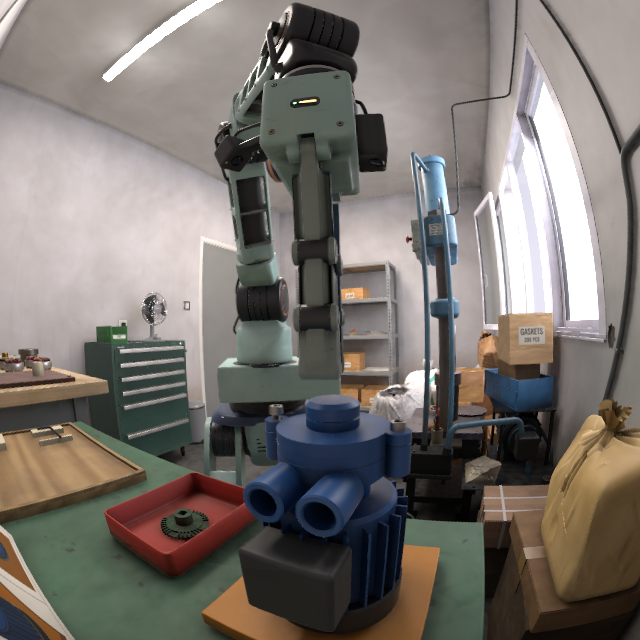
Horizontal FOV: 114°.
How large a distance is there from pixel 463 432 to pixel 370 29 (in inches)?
90.75

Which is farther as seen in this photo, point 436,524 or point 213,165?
point 213,165

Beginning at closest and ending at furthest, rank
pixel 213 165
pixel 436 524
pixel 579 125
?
pixel 436 524
pixel 579 125
pixel 213 165

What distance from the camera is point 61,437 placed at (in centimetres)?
46.9

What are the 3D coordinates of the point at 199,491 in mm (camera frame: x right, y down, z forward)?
(-174, 247, 394)

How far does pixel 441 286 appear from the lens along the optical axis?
4.674 ft

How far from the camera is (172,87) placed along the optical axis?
5.661 ft

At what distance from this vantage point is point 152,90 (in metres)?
1.703

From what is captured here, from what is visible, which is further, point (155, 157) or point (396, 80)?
point (155, 157)

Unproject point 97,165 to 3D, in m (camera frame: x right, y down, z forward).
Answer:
(-1.809, -1.256, 1.954)

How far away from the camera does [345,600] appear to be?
139 millimetres

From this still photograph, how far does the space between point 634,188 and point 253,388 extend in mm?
1050

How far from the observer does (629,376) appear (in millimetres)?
569

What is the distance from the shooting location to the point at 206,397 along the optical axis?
10.453 feet

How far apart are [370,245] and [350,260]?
1.104 ft

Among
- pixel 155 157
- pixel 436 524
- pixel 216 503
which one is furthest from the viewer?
pixel 155 157

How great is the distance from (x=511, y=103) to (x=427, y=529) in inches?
82.46

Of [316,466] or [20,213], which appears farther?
[20,213]

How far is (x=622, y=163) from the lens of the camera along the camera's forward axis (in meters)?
0.473

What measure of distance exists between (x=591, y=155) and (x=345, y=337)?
10.618ft

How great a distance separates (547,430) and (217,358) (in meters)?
3.115

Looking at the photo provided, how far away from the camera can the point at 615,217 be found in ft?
1.959

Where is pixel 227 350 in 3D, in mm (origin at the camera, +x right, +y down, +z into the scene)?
(-1058, 349, 3554)
